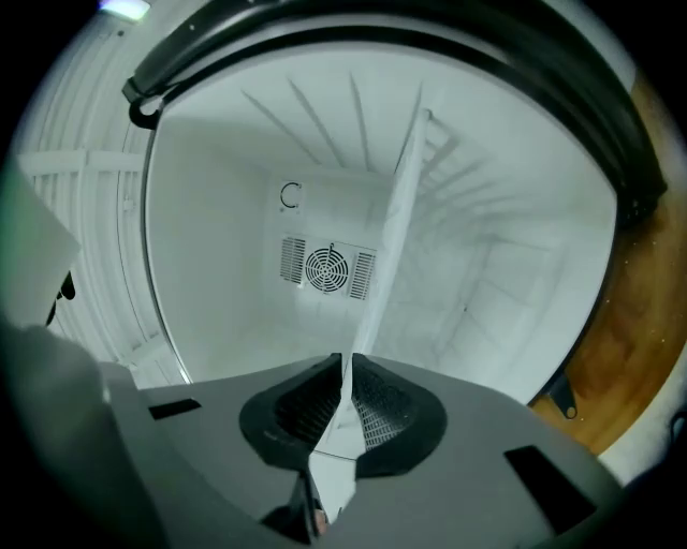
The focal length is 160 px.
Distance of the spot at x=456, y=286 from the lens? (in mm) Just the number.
247
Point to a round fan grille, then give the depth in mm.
x=325, y=268, 292 millimeters
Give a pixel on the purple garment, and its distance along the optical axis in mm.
No purple garment in this image.
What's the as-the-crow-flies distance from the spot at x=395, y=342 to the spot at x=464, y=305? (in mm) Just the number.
149
